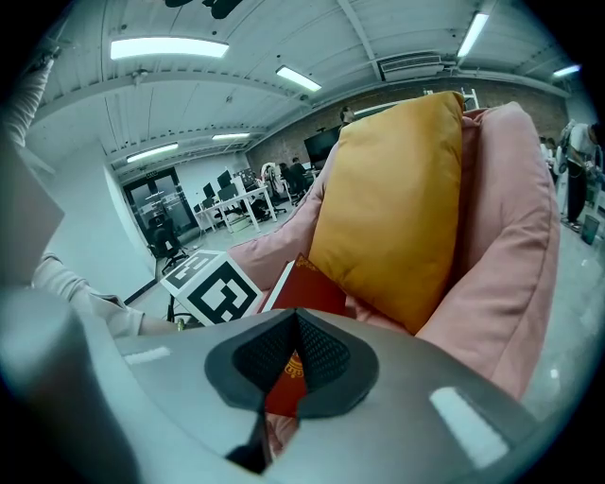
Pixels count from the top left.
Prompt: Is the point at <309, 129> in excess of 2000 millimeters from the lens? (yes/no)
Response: yes

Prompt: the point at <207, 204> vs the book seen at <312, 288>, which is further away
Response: the point at <207, 204>

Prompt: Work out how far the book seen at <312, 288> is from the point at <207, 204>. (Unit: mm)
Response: 4012 millimeters

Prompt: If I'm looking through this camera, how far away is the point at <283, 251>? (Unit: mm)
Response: 439 millimeters

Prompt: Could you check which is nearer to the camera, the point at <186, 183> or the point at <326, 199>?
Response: the point at <326, 199>

